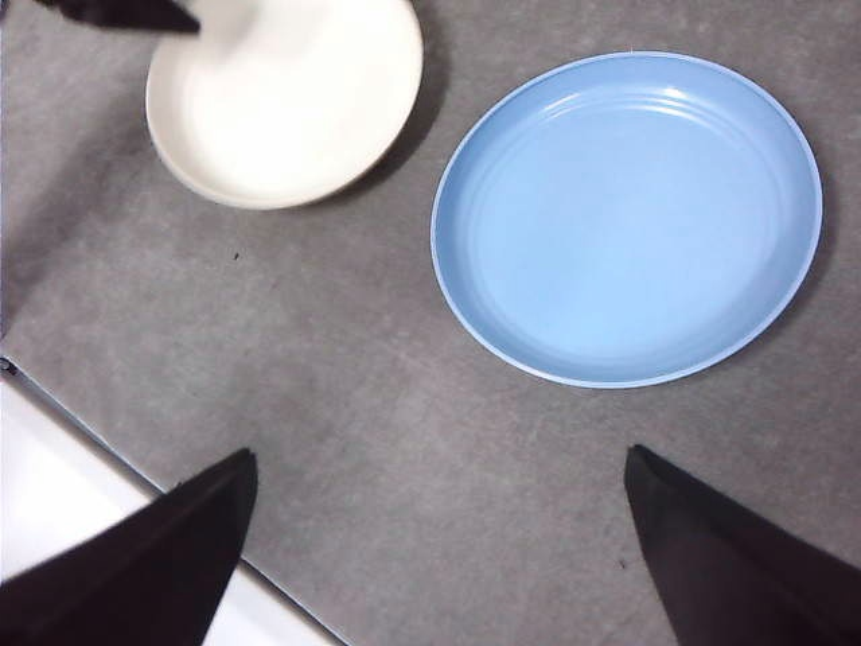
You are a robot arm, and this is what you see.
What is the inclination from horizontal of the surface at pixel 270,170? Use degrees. 10 degrees
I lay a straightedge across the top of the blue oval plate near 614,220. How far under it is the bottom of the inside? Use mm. 19 millimeters
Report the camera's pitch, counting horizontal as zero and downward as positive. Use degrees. 63 degrees
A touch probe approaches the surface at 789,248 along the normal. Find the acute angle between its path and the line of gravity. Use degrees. 44 degrees
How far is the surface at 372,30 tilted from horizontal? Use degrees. 31 degrees
